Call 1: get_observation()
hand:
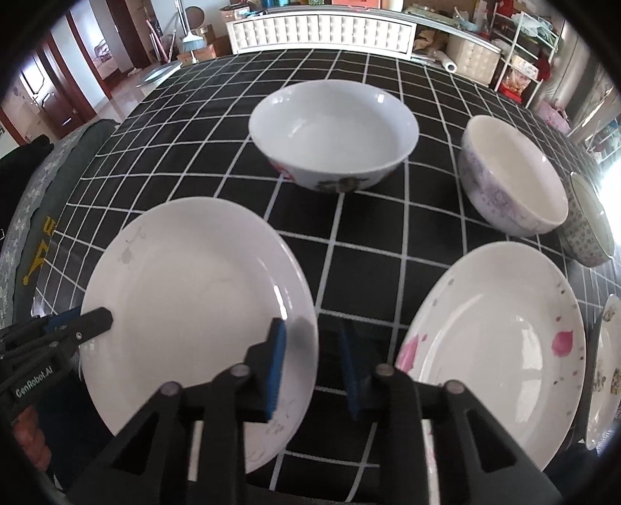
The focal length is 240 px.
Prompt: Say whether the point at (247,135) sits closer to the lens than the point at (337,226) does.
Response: no

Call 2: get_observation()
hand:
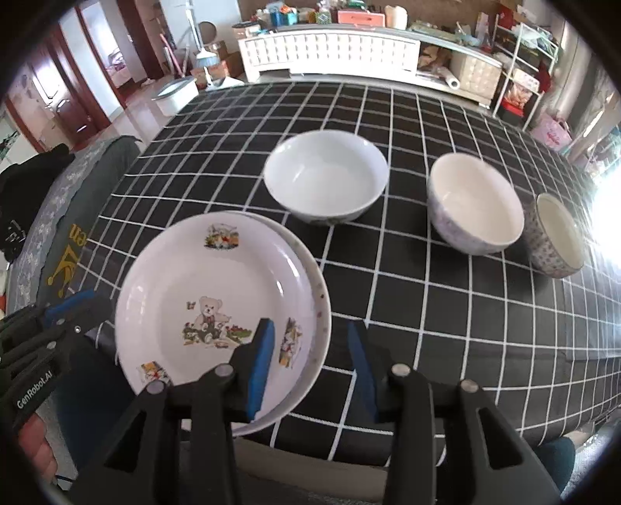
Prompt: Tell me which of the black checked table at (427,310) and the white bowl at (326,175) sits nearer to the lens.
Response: the black checked table

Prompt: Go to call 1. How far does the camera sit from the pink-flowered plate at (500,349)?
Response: approx. 117 mm

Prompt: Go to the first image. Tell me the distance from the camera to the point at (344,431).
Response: approx. 115 mm

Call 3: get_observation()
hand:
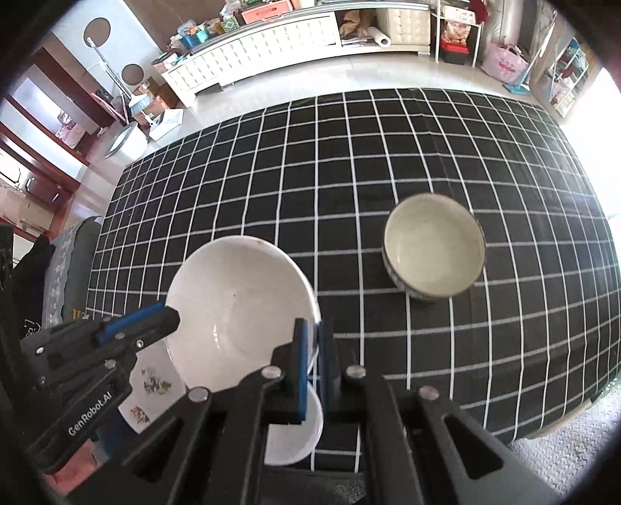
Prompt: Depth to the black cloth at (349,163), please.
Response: approx. 305 mm

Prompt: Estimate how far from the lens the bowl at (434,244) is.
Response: approx. 220 mm

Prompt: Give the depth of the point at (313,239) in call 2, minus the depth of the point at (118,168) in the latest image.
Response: -1105 mm

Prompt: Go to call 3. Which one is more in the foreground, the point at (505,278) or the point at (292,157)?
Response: the point at (505,278)

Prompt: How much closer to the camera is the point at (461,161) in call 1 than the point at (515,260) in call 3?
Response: 70 mm

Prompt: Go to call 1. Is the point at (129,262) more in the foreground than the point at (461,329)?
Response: no

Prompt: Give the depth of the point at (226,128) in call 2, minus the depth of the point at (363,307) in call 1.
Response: 194 mm

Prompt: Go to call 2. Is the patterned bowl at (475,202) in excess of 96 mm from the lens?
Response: yes

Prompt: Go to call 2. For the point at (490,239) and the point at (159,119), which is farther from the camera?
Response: the point at (159,119)

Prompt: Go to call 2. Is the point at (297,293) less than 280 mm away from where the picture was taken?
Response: yes

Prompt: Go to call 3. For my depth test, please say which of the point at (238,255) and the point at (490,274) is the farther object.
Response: the point at (490,274)

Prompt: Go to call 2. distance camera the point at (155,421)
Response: approx. 48 mm

